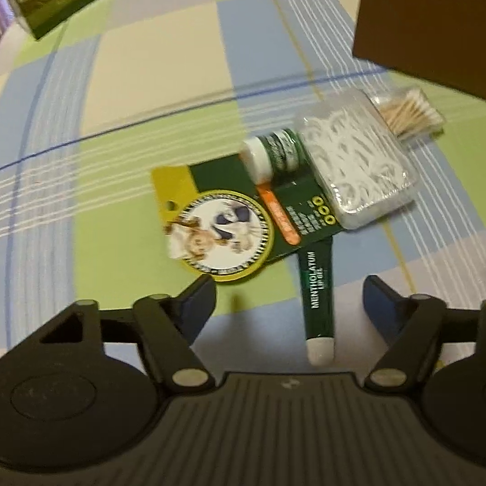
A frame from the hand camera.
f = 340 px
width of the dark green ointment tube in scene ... 2cm
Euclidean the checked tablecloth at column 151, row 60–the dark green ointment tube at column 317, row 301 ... 28cm
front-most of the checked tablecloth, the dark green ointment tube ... the dark green ointment tube
